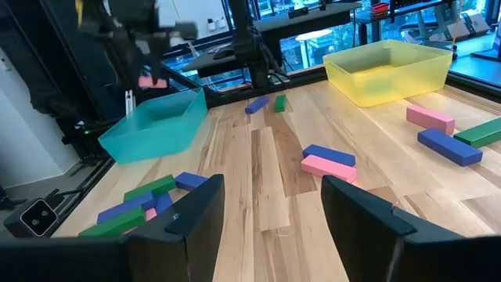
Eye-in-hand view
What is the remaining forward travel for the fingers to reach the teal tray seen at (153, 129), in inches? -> 14.9in
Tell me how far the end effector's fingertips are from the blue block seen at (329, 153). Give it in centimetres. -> 27.7cm
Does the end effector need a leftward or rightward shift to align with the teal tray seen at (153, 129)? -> Left
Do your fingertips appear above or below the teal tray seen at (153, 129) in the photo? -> Below
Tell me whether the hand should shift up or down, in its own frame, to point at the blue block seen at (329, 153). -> Down
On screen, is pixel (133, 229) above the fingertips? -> No
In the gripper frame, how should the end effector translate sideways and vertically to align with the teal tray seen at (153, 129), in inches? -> 8.5in to the left, 3.9in down
